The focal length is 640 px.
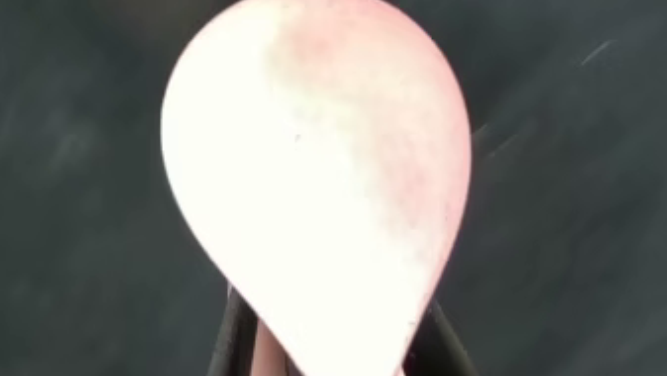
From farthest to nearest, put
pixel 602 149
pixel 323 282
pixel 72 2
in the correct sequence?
pixel 602 149 → pixel 72 2 → pixel 323 282

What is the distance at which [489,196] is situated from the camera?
0.754 ft

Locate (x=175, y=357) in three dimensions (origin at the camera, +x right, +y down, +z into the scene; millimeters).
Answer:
(-57, 61, 222)

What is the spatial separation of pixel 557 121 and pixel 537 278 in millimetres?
61

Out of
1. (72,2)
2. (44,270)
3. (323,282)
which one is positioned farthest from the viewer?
(44,270)

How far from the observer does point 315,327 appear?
0.081 meters

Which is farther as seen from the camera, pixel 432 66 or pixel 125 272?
pixel 125 272

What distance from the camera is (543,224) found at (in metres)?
0.242

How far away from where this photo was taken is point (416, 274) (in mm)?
84

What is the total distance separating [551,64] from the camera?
218mm

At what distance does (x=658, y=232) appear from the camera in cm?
26.2

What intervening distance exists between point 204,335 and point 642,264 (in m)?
0.174

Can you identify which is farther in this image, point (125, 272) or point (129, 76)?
point (125, 272)

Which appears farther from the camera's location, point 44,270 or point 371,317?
point 44,270

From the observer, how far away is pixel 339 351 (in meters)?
0.081

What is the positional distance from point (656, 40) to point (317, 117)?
186 millimetres

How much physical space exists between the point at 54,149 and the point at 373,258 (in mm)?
134

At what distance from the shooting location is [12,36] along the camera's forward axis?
16.7cm

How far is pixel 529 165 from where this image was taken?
0.230 m

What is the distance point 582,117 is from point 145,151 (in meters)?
0.147

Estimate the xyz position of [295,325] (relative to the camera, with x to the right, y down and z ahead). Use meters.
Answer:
(-0.005, 0.018, 0.082)

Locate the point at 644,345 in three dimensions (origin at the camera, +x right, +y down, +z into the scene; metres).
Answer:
(0.132, 0.068, 0.285)

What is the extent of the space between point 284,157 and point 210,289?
5.67 inches
